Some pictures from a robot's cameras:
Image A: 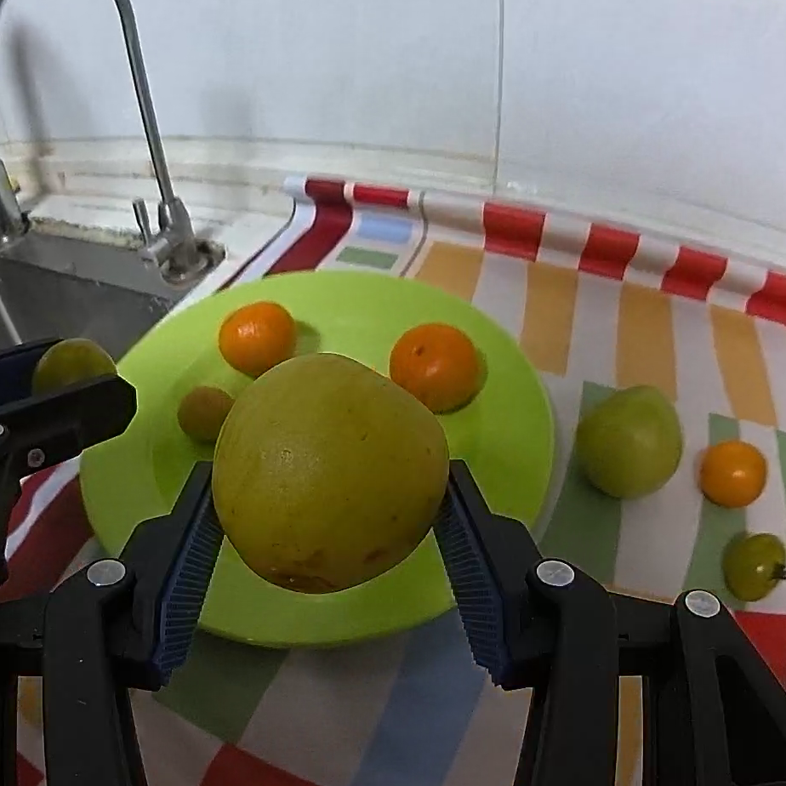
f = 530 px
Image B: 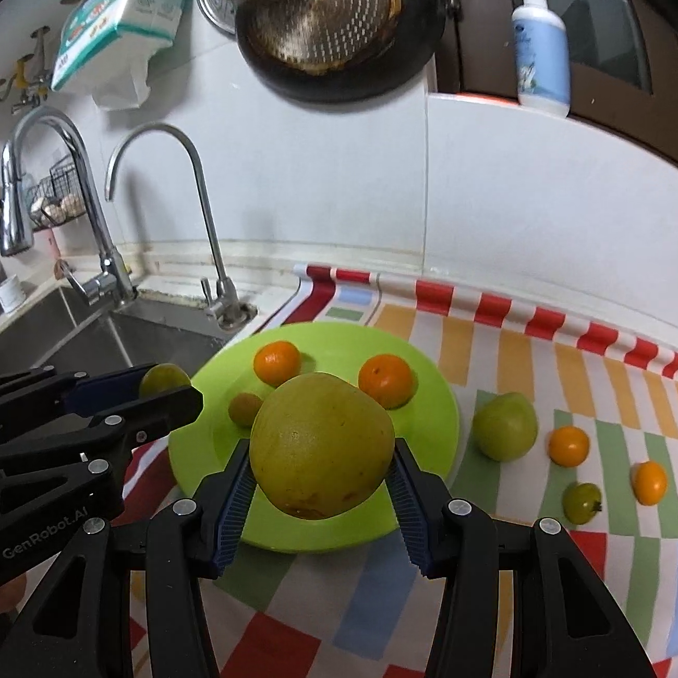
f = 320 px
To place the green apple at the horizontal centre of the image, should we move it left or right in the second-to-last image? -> Left
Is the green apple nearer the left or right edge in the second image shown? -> Right
